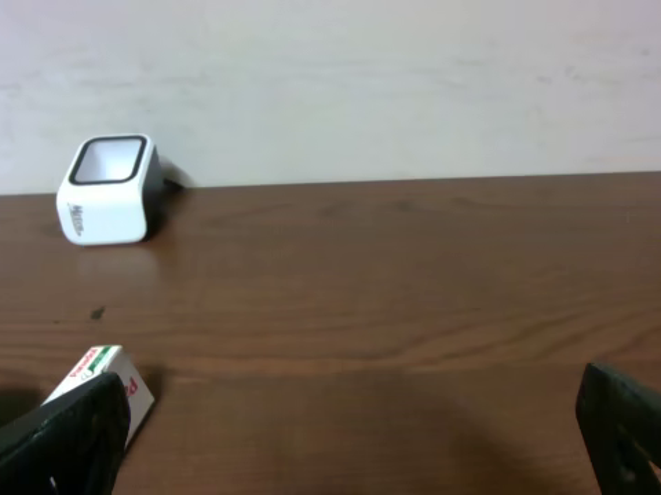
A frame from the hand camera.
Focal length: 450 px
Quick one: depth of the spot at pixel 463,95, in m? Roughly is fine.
0.56

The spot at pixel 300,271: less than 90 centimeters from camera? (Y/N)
Y.

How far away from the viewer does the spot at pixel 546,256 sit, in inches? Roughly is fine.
17

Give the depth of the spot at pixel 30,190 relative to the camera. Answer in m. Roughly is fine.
0.63

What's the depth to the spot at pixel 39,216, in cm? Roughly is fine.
56

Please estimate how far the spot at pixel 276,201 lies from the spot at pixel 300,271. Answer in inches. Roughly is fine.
7

